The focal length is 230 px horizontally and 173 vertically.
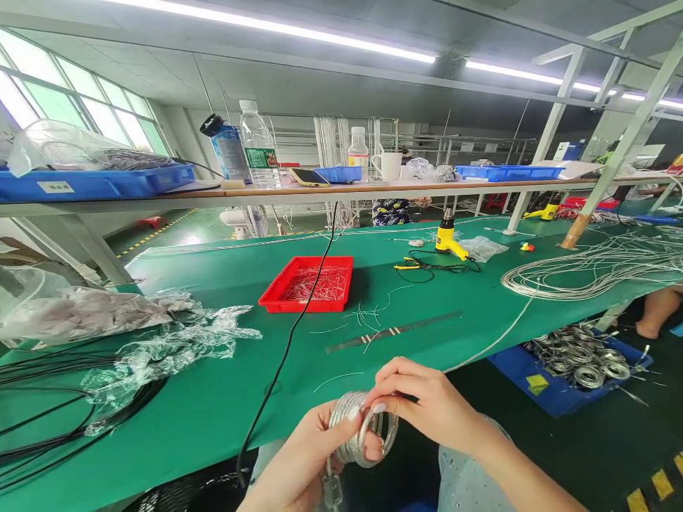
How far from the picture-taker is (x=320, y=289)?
0.831 meters

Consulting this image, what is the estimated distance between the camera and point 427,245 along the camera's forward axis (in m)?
1.182

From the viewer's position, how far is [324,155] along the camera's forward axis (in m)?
2.345

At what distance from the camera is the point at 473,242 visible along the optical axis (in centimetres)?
115.5

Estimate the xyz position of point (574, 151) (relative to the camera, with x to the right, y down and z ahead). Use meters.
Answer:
(3.572, -2.131, 2.990)

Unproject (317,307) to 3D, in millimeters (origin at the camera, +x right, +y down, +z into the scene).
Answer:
(-68, 202, 699)

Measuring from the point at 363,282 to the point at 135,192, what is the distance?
65.0cm

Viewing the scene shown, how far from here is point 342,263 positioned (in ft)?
3.114

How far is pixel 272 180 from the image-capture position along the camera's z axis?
564 millimetres

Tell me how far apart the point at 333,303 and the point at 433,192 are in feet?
4.396

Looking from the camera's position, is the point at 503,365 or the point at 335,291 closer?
the point at 335,291

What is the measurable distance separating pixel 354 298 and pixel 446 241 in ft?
2.022

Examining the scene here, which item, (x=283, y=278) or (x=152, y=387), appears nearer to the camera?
(x=152, y=387)

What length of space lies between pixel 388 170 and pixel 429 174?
16.3cm

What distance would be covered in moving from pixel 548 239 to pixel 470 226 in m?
0.454

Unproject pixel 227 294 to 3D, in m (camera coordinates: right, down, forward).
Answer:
(-0.534, 0.243, 1.197)

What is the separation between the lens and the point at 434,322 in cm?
61.4

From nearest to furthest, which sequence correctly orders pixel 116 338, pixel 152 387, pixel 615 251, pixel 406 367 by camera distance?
pixel 406 367
pixel 152 387
pixel 116 338
pixel 615 251

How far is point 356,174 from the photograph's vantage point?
67.5cm

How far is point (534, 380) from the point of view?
36.32 inches

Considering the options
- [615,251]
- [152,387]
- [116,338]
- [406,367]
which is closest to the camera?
[406,367]

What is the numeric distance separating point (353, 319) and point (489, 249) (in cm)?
86.7
